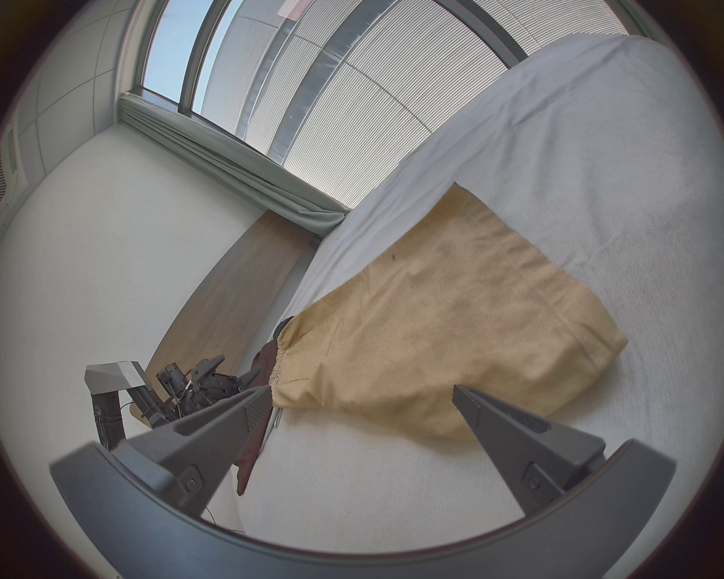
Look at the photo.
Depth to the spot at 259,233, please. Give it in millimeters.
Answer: 1173 mm.
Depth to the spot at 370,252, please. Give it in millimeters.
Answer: 446 mm.
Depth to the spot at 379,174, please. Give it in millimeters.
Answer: 1086 mm.
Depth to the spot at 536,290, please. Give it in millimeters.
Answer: 99 mm.
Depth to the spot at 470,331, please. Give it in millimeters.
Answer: 113 mm.
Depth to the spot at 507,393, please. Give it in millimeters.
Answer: 76 mm.
